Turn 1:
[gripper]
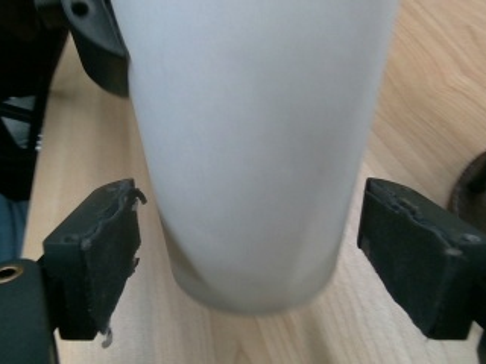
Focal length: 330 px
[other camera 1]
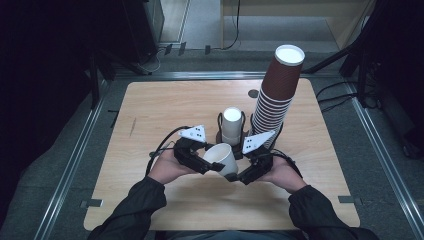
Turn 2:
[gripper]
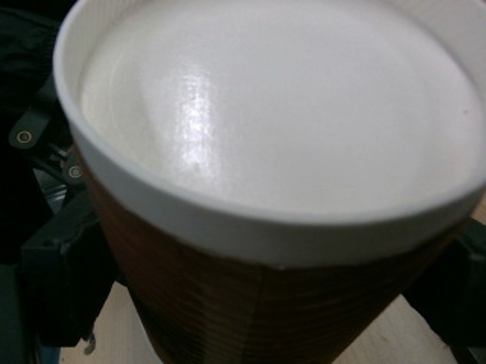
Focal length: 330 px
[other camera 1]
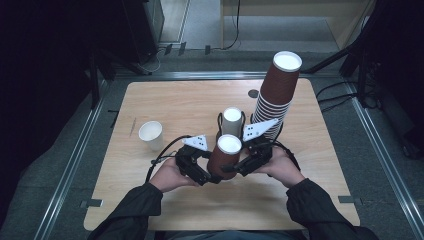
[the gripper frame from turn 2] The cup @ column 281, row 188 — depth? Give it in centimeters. 5.8 centimeters
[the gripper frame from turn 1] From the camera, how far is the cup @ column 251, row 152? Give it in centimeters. 8.8 centimeters
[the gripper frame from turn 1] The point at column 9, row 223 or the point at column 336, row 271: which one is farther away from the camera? the point at column 9, row 223
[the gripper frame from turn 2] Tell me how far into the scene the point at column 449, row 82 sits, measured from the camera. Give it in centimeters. 7.3 centimeters
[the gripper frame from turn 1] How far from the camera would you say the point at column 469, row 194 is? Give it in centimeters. 17.0 centimeters
